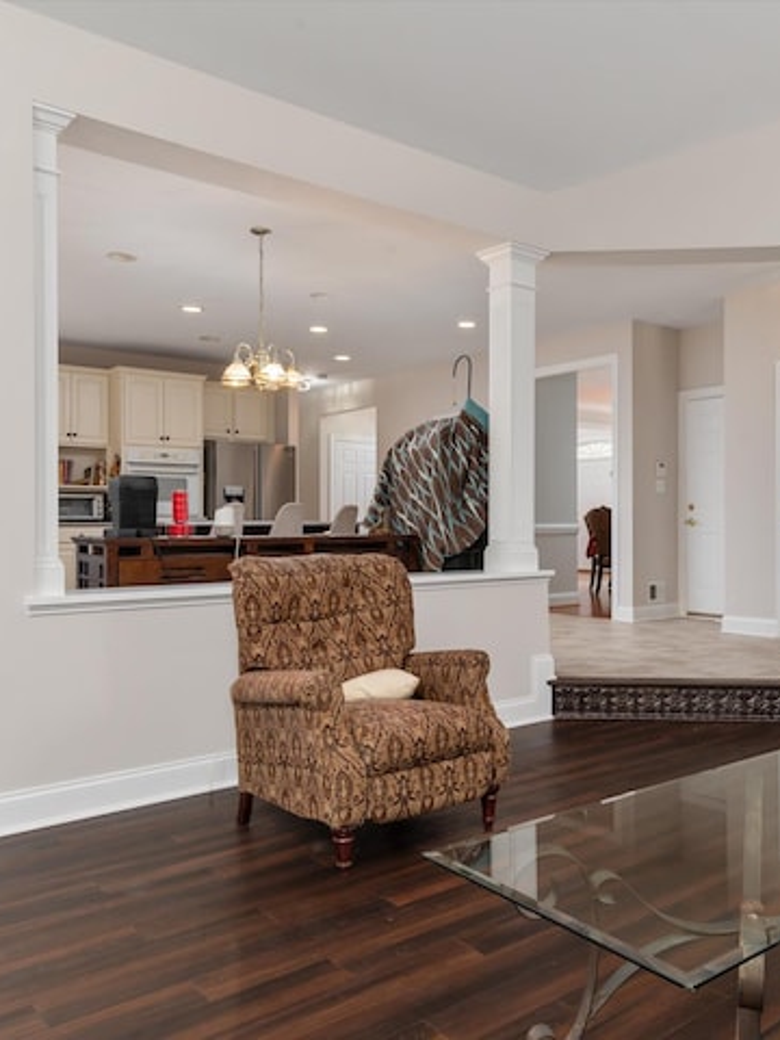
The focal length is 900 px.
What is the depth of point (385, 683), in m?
3.174
